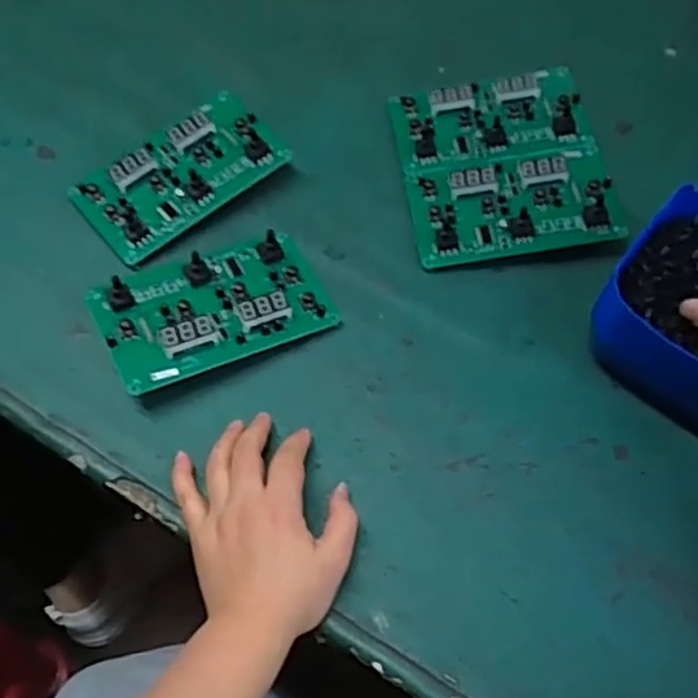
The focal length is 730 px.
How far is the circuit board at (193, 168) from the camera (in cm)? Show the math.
Edges: (96, 233), (259, 120)
Physical span ≈ 16.6 cm
Apparent span = √((259 − 96)² + (233 − 120)²) = 198 px
Distance from the camera = focal length × physical span / apparent span = 730 × 16.6 / 198 = 61.2 cm
